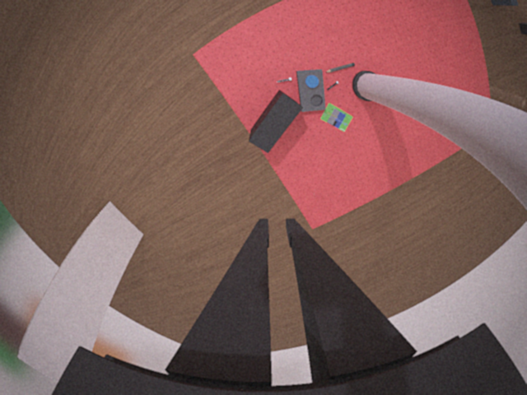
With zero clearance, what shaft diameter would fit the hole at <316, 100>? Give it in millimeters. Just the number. 34
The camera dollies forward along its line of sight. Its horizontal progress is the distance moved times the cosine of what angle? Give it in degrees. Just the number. 56
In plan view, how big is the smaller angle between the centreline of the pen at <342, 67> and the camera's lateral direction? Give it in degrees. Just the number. 23
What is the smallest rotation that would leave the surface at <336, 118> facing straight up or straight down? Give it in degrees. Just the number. 0
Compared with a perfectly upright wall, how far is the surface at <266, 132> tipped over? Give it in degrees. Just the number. 90
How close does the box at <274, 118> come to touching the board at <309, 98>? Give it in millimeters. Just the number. 9
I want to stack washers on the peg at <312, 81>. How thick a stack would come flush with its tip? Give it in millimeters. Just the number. 9
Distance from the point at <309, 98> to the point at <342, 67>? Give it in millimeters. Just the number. 133
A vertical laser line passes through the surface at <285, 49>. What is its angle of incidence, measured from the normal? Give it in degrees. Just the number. 0
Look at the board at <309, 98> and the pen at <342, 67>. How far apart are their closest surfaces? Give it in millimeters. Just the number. 12
